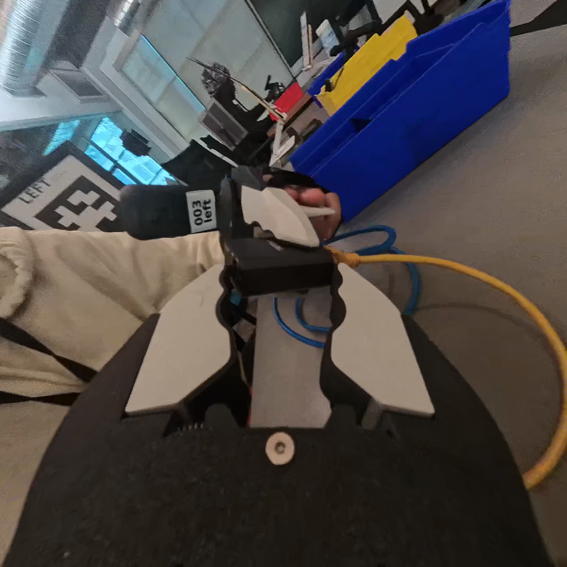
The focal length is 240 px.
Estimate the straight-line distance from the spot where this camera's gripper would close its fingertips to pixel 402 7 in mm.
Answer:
4002

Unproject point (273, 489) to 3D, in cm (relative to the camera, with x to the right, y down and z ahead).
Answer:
(-0.2, 3.8, 4.4)

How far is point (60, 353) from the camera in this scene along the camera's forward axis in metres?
0.305

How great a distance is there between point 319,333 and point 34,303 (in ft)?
1.191

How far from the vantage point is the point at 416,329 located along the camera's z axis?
84mm

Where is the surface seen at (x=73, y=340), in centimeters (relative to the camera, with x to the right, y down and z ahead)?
(-28.0, 7.6, 31.7)

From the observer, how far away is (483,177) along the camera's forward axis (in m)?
0.267

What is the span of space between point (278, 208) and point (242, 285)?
0.059 meters

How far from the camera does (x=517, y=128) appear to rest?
277 millimetres

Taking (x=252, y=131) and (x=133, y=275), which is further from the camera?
(x=252, y=131)

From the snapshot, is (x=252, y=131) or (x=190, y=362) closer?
(x=190, y=362)

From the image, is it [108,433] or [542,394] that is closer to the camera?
[108,433]

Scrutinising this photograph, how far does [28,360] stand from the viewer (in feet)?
0.919

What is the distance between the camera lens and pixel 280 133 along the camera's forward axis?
117.3 centimetres

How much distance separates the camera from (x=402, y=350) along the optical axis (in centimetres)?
7.6

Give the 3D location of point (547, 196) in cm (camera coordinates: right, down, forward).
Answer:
(23.1, -7.6, 20.8)

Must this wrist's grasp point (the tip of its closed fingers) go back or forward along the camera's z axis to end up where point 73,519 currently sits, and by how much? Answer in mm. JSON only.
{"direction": "back", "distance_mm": 101}

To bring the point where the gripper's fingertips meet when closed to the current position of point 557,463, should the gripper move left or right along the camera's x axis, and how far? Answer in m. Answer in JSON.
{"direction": "right", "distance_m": 0.143}

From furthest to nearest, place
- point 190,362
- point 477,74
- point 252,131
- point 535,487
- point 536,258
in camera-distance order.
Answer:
point 252,131
point 477,74
point 536,258
point 535,487
point 190,362

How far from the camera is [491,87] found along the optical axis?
310 millimetres

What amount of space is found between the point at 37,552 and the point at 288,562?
4.2 cm

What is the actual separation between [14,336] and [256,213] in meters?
0.330

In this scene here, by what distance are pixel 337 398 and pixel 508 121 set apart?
412 mm

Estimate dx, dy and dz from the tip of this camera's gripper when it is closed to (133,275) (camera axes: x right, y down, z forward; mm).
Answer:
(-246, -3, 246)

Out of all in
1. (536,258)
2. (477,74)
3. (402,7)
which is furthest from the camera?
(402,7)

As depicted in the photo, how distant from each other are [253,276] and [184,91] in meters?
5.727

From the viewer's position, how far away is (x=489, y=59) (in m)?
0.290
